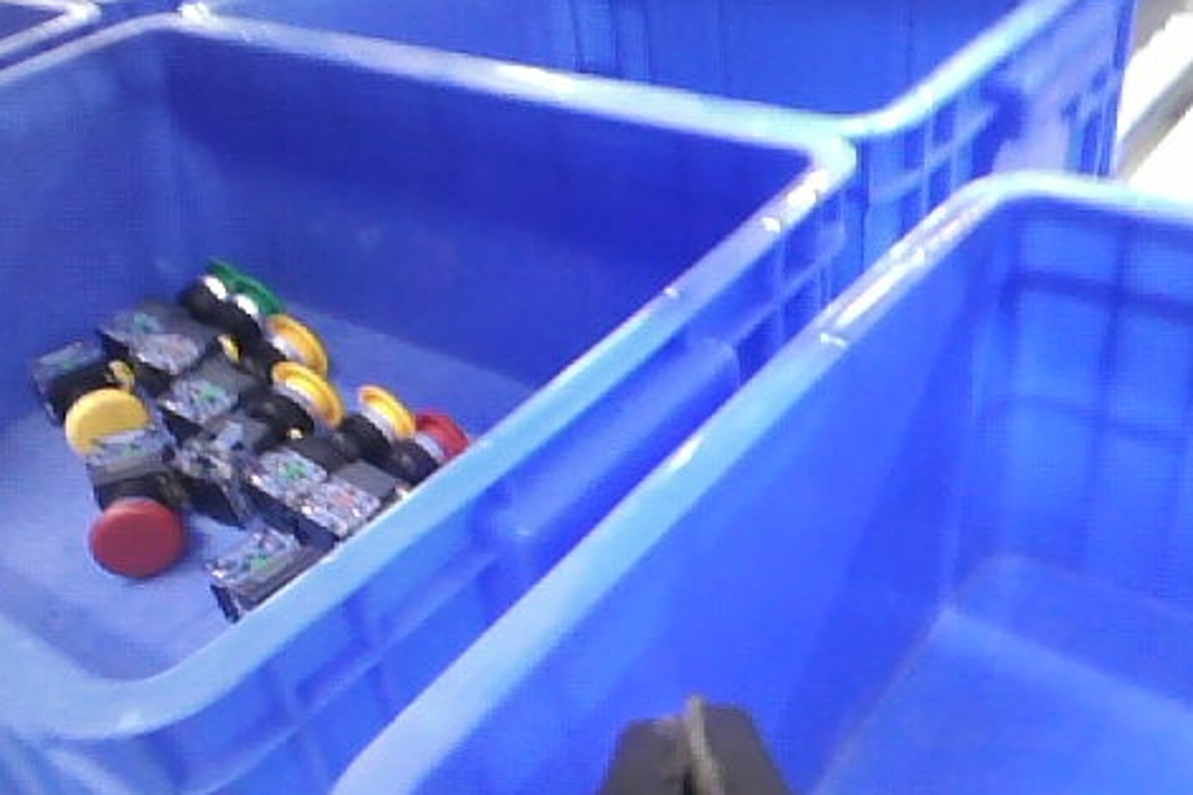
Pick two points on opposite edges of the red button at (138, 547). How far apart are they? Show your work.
Real span ~ 3.4 cm
Edges: (138, 500), (138, 575)
Span in pixels = 575 - 500 = 75 px
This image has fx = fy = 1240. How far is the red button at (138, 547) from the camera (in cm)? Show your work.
Depth = focal length * real span / span in pixels = 1240 * 3.4 / 75 = 56.2 cm
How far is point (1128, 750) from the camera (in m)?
0.43
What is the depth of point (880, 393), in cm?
37.9
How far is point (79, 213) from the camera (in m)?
0.65
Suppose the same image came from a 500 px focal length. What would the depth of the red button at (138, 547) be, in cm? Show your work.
Depth = focal length * real span / span in pixels = 500 * 3.4 / 75 = 22.7 cm
